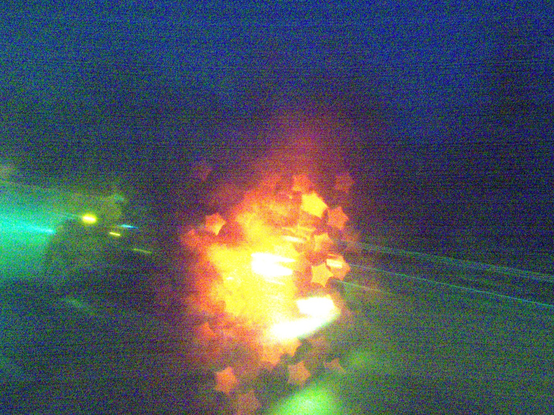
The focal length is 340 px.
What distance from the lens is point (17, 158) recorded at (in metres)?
63.4

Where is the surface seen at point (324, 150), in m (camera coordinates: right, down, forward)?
(5.74, -6.58, 40.87)

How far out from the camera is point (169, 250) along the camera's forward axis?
3.56 m

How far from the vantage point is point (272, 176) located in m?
47.4

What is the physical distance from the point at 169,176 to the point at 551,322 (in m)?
47.3

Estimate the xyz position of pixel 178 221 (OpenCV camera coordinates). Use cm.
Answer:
(-102, 14, 356)

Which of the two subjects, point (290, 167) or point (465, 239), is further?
point (290, 167)

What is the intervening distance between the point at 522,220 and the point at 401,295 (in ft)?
72.3

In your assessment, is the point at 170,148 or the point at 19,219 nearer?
the point at 19,219

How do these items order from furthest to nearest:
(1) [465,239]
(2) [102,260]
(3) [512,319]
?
(1) [465,239] → (3) [512,319] → (2) [102,260]

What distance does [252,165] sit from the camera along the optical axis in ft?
150

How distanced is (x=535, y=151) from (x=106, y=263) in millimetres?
4294

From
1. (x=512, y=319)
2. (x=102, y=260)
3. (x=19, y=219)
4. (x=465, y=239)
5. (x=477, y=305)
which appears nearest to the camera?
(x=102, y=260)

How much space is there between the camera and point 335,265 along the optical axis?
252 cm

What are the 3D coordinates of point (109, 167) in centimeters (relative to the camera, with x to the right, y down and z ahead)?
(-2405, -552, 4971)

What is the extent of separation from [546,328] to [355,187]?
33.3m

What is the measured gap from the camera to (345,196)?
35364 mm

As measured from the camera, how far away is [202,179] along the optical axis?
50130 mm

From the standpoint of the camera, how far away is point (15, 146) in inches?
2493

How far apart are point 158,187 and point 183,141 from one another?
29.8ft

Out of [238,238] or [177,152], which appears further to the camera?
[177,152]

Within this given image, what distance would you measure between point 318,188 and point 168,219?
32.4 m

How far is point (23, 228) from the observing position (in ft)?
36.5
